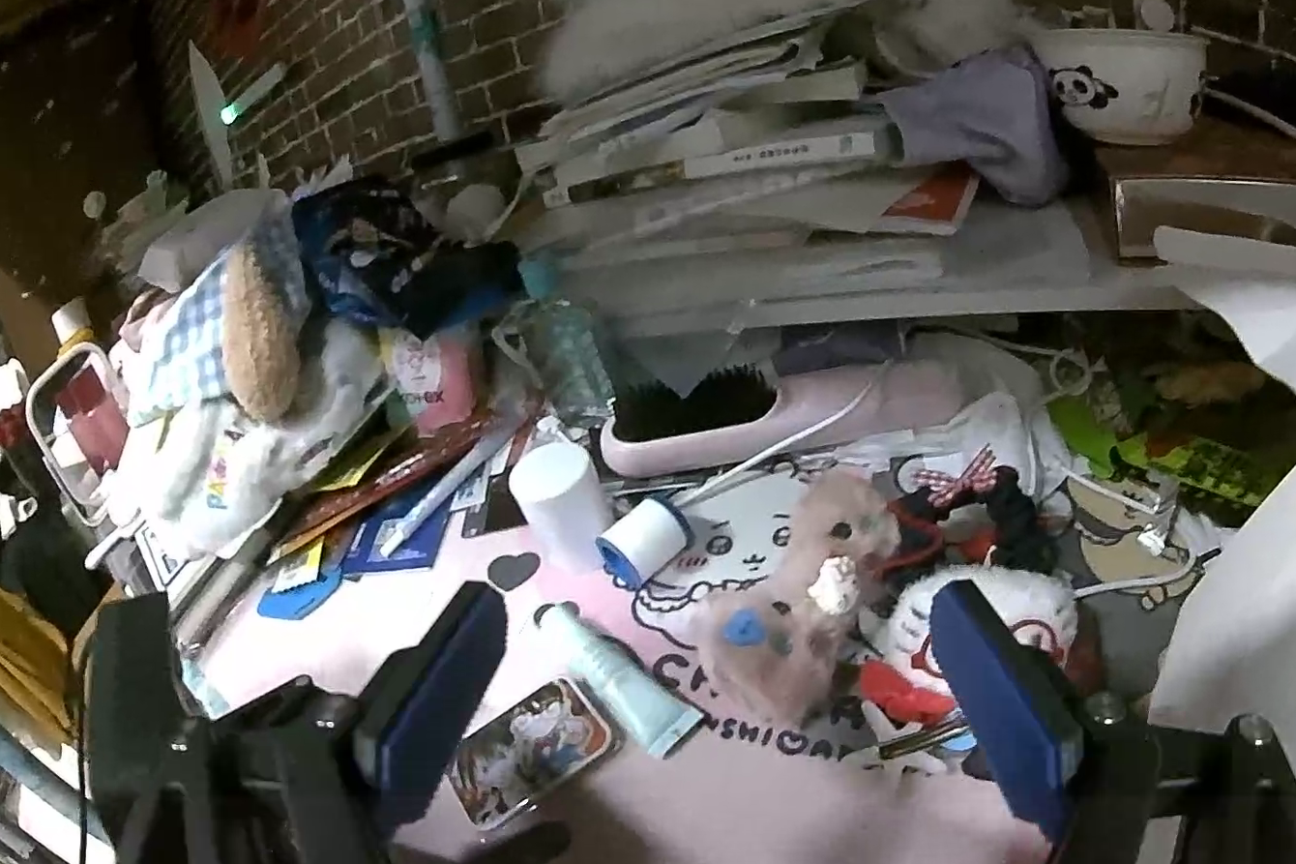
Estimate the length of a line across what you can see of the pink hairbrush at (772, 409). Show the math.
Actual size ≈ 19.4 cm
Edges: (600, 440), (955, 378)
Apparent size = √((955 - 600)² + (440 - 378)²) = 360 px
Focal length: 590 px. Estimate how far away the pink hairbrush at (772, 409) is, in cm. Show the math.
Depth = focal length × actual size / apparent size = 590 × 19.4 / 360 = 31.8 cm
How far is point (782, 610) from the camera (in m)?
0.202
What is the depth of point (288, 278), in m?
0.308
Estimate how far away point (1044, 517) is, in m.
0.248
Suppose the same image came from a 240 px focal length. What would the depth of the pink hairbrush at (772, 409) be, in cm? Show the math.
Depth = focal length × actual size / apparent size = 240 × 19.4 / 360 = 12.9 cm
